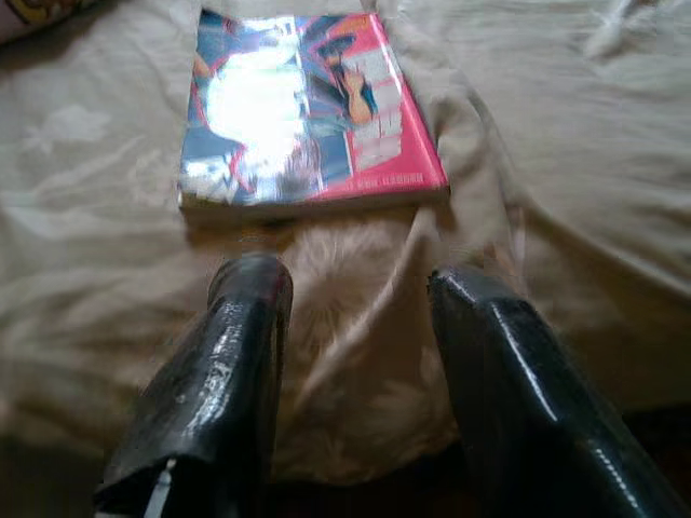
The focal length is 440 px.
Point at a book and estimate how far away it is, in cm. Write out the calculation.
Location: (308, 103)
Edges: (188, 116), (423, 116)
Apparent size = 423 - 188 = 235 px
True size ≈ 13.1 cm
Distance = focal length × true size / apparent size = 440 × 13.1 / 235 = 24.5 cm
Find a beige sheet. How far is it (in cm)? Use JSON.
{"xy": [97, 281], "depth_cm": 18.8}
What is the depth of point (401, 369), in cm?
20.2
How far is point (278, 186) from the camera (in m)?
0.21
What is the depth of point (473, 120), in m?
0.25
